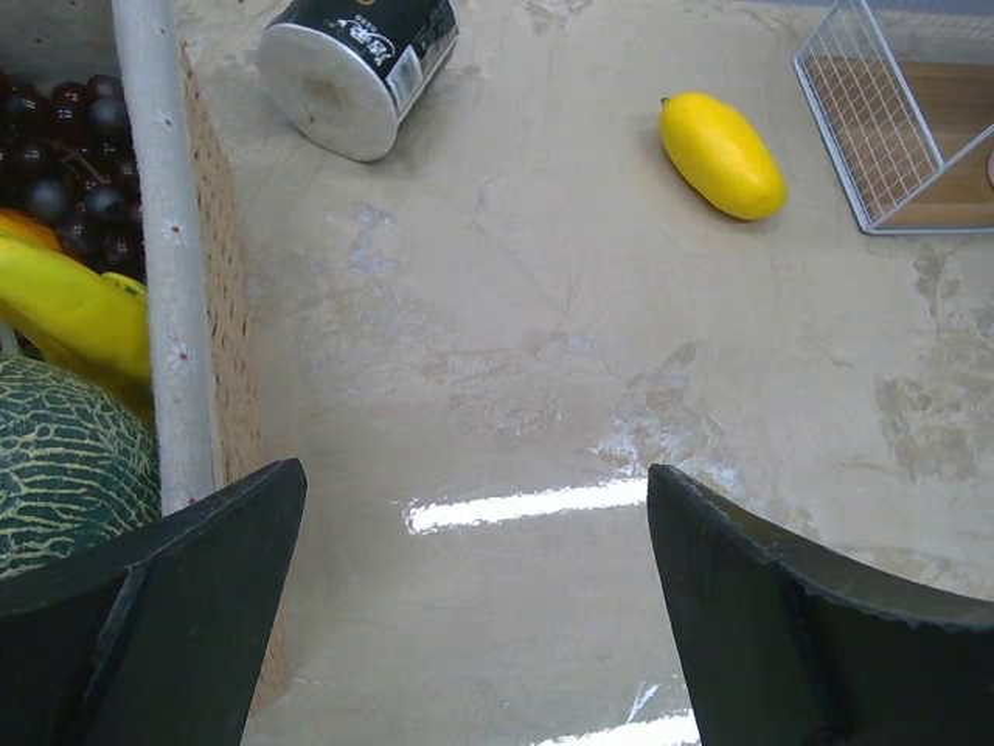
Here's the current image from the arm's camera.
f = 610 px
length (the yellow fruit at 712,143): 0.114 m
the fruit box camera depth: 0.306 m
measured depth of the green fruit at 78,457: 0.169 m
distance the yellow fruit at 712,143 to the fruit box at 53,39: 0.411 m
